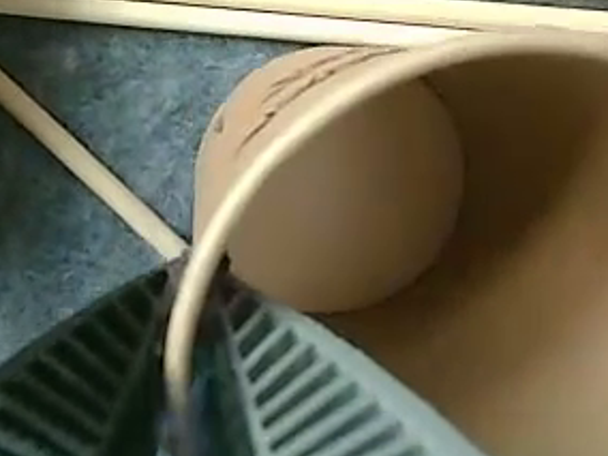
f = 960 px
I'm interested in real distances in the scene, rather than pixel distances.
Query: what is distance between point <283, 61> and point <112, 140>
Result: 0.043m
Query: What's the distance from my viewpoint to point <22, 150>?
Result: 0.207m
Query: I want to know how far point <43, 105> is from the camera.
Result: 0.203m
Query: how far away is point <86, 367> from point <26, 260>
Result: 0.114m
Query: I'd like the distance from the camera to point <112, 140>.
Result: 0.204m
